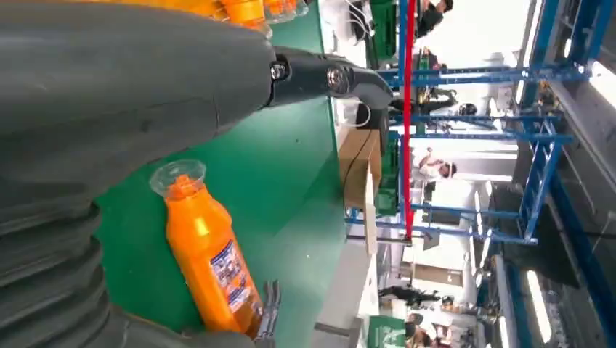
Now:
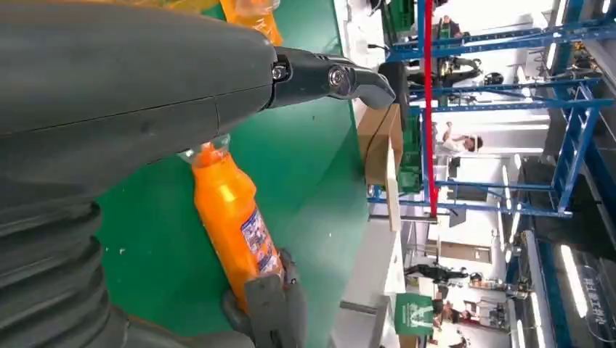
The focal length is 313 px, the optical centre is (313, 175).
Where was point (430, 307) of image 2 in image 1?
[402, 330]
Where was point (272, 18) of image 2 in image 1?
hidden
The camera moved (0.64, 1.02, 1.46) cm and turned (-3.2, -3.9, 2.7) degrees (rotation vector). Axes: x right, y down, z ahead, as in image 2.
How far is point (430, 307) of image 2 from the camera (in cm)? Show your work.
In image 1: (402, 330)
Lens distortion: small
Without the rotation = (402, 330) rotated by (3.2, 3.9, -2.7) degrees = (430, 307)
Shift in x = 430 - 430 = 0 px, too small to triangulate
Depth by eye ≈ 178.3 cm
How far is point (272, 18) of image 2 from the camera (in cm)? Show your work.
In image 1: hidden, so can't triangulate
Depth by eye ≈ 50.8 cm
